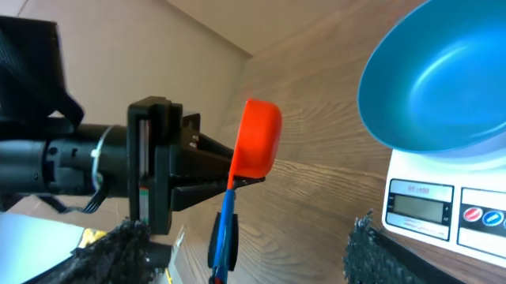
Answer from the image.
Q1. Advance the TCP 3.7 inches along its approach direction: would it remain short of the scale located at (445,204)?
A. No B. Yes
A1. B

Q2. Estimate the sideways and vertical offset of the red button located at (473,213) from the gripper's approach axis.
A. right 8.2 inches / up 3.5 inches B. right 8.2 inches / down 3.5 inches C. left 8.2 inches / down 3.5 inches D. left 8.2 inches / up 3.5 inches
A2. B

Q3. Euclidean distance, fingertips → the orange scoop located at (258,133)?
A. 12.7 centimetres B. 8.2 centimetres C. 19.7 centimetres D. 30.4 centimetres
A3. B

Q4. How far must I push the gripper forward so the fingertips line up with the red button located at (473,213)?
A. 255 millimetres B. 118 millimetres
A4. B

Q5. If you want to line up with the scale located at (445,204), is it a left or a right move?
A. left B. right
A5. B

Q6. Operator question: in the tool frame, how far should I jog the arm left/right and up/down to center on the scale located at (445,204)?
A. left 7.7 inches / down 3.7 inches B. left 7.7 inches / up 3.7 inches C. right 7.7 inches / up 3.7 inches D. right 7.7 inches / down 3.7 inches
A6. D

